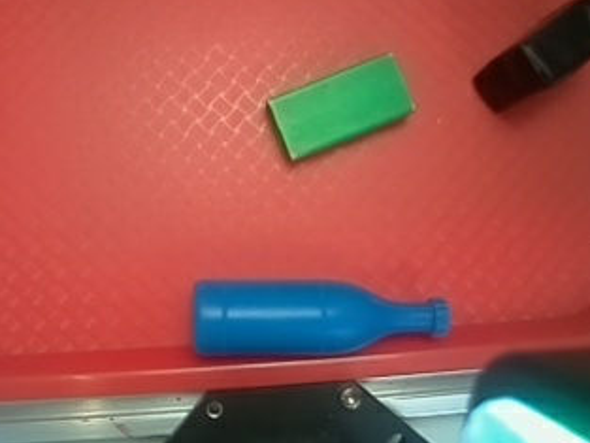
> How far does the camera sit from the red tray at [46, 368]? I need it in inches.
10.6
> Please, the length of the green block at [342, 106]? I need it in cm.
6.4
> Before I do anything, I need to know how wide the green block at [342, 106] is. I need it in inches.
1.2
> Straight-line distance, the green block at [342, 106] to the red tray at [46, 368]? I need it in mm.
176
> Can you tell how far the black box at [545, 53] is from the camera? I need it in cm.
25.3
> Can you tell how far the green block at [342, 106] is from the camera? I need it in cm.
28.2
